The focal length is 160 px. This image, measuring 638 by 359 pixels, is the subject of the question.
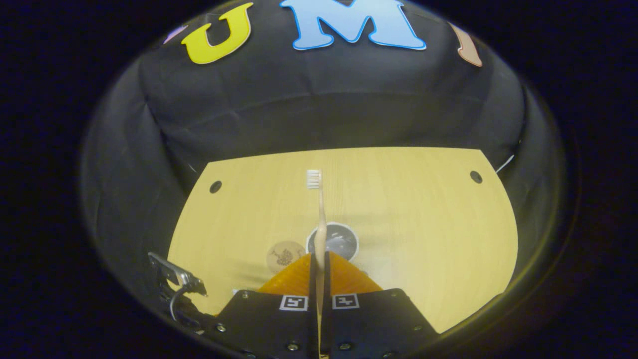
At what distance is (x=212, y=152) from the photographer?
2.081 feet

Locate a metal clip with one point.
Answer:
[174, 276]

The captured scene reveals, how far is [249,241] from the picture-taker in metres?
0.34

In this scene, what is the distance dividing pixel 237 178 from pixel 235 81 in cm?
37.8

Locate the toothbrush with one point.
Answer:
[321, 237]

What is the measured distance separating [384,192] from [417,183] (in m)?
0.10

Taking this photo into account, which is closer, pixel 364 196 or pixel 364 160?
pixel 364 196

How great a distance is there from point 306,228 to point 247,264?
17.4 centimetres

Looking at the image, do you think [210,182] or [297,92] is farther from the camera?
[210,182]

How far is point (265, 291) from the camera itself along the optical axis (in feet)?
0.24

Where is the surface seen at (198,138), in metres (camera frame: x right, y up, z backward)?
(-0.582, 0.245, -0.571)

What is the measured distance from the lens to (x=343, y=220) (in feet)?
1.12

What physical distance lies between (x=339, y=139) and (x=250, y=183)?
0.33 metres

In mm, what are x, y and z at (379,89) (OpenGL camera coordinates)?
(164, 295, -348)

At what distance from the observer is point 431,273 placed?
21.4 cm

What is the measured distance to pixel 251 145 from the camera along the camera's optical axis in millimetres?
577

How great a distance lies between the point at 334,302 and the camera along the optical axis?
0.207ft

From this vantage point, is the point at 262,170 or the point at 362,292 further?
the point at 262,170

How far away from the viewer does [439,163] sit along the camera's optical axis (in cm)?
39.1
